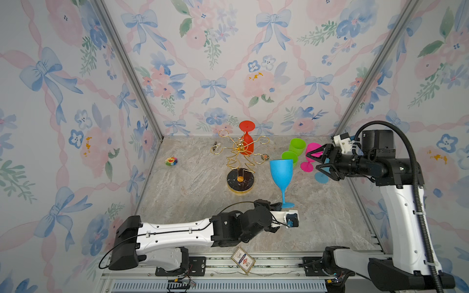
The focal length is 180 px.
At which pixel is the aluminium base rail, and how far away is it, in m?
(308, 269), 0.746 m
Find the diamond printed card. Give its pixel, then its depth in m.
(240, 256), 0.767 m
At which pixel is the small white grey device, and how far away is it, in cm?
(216, 144), 116.7 cm
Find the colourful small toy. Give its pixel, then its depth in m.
(172, 161), 1.085 m
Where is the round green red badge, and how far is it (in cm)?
(265, 157), 112.2 cm
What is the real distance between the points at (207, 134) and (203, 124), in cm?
8.0
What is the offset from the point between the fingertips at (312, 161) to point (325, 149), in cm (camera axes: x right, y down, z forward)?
0.8, -3.9, -8.5
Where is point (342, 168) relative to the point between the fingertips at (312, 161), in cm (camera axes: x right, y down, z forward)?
4.9, 2.0, -10.3
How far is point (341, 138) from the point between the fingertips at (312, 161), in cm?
11.9
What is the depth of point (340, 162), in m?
0.548
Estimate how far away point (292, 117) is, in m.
1.157
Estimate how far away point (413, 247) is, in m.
0.373
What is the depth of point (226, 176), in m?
1.023
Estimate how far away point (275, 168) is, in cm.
63.9
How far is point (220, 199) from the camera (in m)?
0.954
